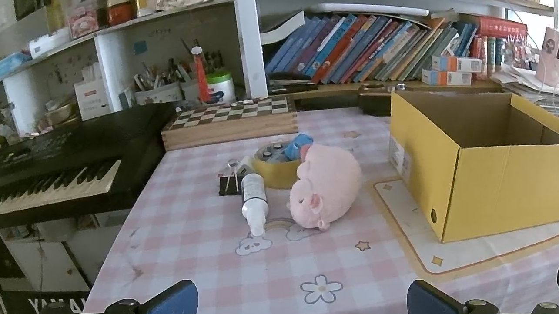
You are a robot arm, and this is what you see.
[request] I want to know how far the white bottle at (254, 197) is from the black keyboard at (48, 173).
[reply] 55.7 cm
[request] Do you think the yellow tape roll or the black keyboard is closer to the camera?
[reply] the yellow tape roll
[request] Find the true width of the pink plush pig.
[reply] 7.5 cm
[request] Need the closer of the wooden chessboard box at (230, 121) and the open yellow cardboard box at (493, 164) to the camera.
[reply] the open yellow cardboard box
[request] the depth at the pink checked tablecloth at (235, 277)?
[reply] 33.0 cm
